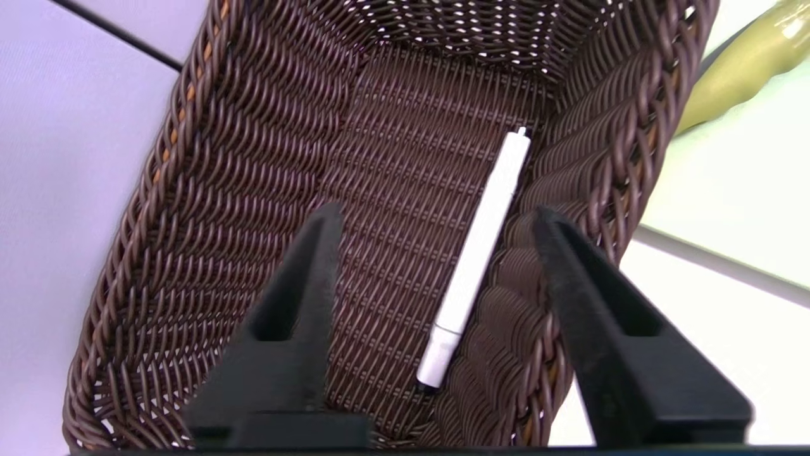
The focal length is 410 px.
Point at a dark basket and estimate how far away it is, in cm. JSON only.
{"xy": [209, 209], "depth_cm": 21.3}
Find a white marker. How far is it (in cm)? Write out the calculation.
Location: (477, 253)
Endpoints: (425, 386), (524, 127)
Apparent size = √((524 − 425)² + (386 − 127)²) = 277 px
Actual size ≈ 16.0 cm
Depth = focal length × actual size / apparent size = 410 × 16.0 / 277 = 23.7 cm
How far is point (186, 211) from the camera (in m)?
0.204
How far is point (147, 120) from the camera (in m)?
0.186
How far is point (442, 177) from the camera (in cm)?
25.2
